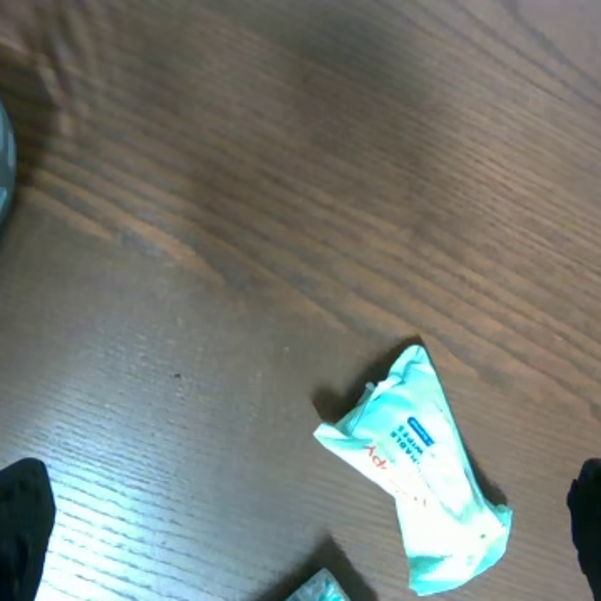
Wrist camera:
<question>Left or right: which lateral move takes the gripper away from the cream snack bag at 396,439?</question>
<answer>left</answer>
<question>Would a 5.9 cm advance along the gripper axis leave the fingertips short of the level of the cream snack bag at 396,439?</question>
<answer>yes</answer>
